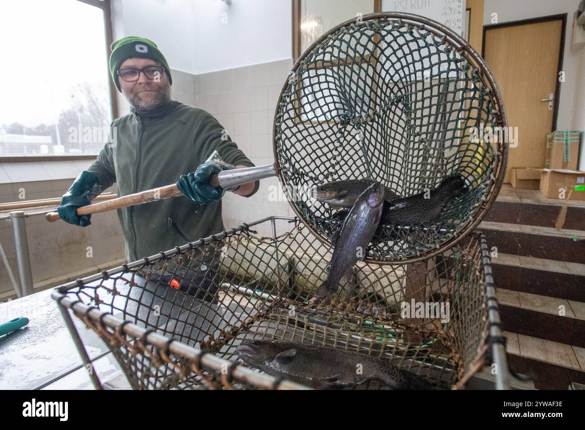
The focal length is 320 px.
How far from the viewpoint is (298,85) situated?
80 cm

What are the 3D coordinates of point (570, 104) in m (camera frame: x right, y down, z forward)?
(2.79, -1.11, 3.24)

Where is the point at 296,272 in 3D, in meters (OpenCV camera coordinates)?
(0.01, 0.19, 1.07)

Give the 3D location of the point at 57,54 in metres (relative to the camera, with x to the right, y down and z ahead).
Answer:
(-1.91, -1.30, 2.62)

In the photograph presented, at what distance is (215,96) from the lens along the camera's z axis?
11.3 feet

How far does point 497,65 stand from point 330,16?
2133mm

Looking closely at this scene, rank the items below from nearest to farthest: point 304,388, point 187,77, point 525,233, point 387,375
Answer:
point 304,388 → point 387,375 → point 525,233 → point 187,77

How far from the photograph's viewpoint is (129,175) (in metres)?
1.33

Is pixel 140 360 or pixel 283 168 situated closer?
pixel 140 360

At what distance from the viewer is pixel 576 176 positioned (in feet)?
7.72

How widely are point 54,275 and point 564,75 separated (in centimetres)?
506

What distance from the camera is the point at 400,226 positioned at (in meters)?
0.76

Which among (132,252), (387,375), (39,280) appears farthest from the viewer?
(39,280)

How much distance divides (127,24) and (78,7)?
377mm

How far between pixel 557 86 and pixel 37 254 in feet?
16.5

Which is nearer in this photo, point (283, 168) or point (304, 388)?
point (304, 388)

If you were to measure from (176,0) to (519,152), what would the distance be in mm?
3898

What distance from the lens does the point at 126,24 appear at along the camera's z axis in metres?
2.81

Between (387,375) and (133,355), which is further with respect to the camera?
(387,375)

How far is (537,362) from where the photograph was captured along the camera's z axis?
159cm

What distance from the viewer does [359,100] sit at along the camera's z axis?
91 centimetres

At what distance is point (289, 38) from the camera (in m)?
2.87

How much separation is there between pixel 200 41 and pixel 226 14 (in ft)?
1.40
